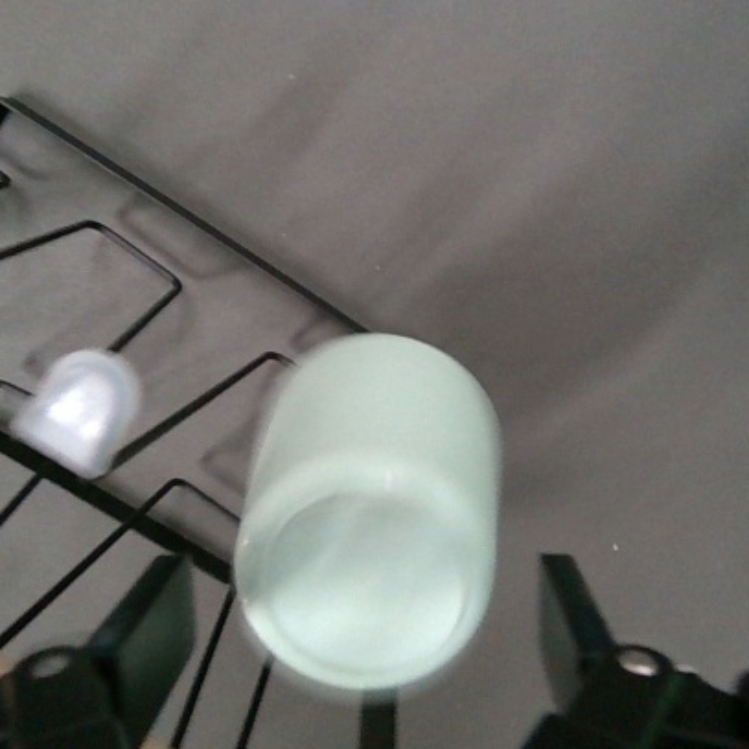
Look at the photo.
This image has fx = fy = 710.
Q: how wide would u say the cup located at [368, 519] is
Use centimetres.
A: Around 5.7 centimetres across.
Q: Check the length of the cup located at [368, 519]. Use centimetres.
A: I'd guess 9.2 centimetres.
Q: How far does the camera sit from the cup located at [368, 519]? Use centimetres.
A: About 15.0 centimetres.
